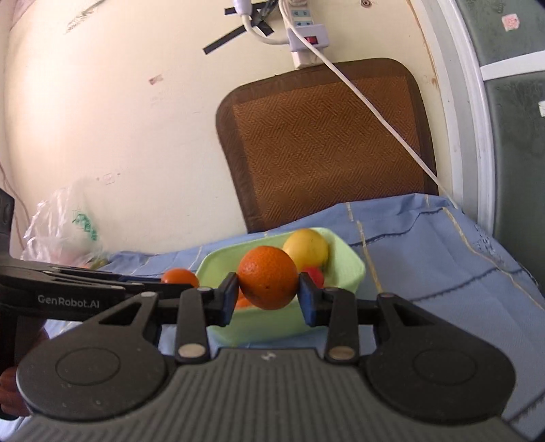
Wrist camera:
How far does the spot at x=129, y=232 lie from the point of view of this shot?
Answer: about 55.9 cm
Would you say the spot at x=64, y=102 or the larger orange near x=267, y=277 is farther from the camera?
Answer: the spot at x=64, y=102
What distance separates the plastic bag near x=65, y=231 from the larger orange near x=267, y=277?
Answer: about 65.6 cm
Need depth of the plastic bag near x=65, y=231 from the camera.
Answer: about 51.3 cm
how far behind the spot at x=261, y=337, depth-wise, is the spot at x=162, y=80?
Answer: about 21.7 cm
